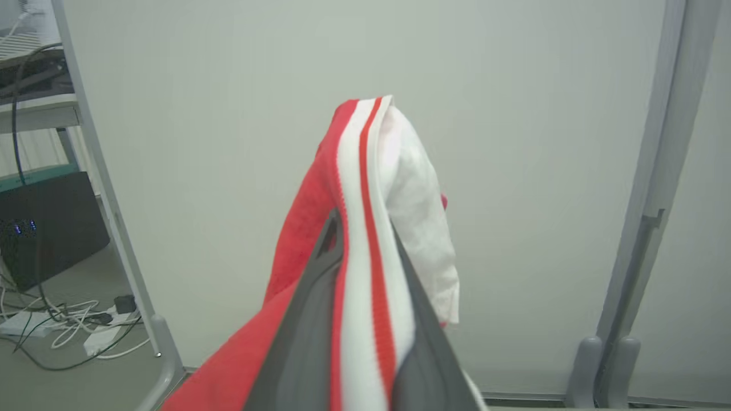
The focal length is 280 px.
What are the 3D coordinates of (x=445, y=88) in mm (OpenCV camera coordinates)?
(122, -167, 426)

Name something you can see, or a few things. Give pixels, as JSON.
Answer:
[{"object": "red-and-white garment", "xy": [416, 200]}]

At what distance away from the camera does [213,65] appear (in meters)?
0.46

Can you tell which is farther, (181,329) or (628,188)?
(181,329)

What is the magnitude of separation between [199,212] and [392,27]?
0.49m

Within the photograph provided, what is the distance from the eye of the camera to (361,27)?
16.31 inches

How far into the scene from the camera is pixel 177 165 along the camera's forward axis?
1.741 feet

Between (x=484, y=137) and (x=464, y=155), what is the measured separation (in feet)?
0.13

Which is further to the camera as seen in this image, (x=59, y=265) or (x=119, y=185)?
(x=59, y=265)

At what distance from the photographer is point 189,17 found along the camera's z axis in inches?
17.33

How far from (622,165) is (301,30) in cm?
54.1

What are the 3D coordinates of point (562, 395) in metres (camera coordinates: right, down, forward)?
(0.418, 0.420, 0.572)

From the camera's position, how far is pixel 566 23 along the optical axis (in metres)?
0.38

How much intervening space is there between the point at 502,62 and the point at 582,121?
0.498ft

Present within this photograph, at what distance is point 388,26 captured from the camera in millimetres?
409

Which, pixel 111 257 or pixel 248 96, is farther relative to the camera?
pixel 111 257

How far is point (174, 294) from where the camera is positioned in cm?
63.9

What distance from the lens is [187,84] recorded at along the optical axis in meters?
0.48
